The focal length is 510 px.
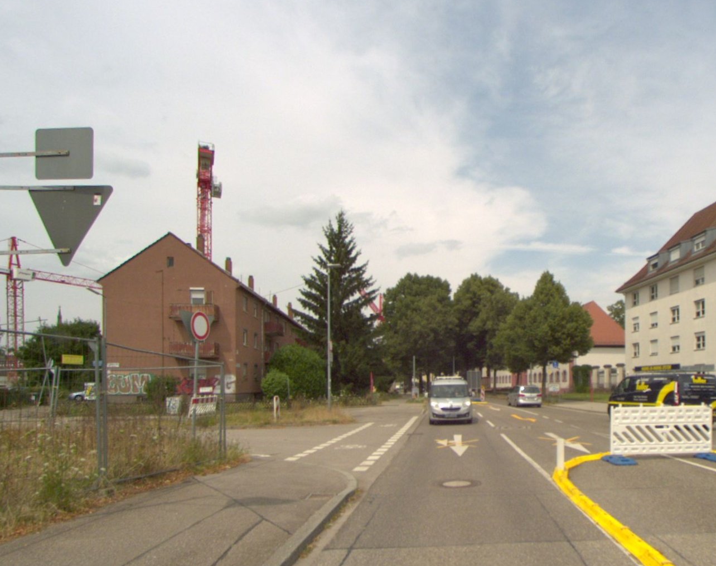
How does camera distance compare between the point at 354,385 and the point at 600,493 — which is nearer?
the point at 600,493

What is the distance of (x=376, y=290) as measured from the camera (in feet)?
174

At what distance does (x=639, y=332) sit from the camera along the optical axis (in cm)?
4806

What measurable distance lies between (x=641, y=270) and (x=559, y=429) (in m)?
41.6

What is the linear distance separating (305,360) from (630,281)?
34591 millimetres

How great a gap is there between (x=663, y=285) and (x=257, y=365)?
38268 mm

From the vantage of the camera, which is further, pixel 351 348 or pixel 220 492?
pixel 351 348

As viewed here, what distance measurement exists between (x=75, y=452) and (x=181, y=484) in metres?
1.73

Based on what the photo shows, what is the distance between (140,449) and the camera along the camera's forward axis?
768 cm

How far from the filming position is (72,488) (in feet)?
20.1

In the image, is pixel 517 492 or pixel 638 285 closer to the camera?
pixel 517 492

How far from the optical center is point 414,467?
1002 centimetres

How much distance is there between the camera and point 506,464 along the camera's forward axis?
970 centimetres

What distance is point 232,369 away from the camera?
41095 mm

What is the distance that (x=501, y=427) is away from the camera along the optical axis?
58.9ft

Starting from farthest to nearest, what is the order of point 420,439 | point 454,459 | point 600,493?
point 420,439 → point 454,459 → point 600,493

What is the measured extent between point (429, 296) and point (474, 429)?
48145mm

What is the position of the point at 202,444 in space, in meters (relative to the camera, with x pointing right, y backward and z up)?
(-2.83, -9.91, -3.03)

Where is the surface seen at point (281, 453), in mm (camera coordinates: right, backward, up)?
(-1927, -13360, -4408)

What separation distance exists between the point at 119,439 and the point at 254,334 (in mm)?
39214

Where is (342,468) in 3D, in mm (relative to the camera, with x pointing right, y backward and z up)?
(-325, -10273, -3787)

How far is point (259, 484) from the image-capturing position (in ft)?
27.8

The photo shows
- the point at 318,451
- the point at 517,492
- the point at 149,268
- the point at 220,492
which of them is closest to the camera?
the point at 517,492
